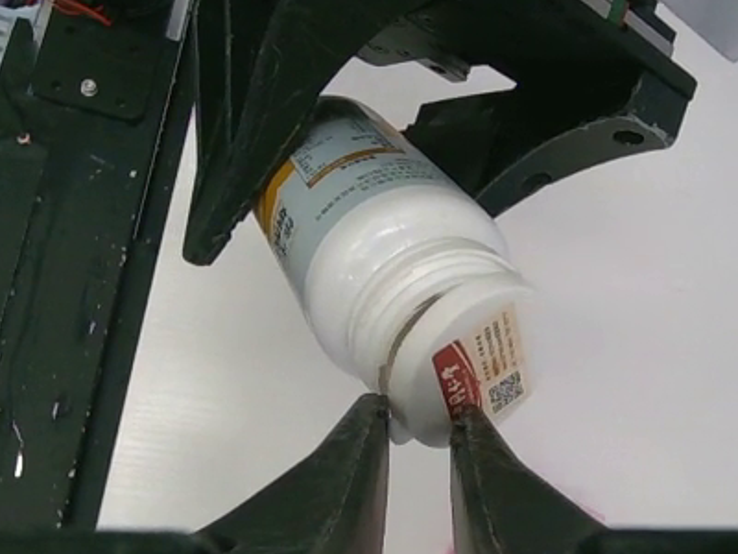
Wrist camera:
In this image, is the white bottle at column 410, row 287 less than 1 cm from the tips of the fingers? nope
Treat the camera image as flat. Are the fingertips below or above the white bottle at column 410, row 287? below
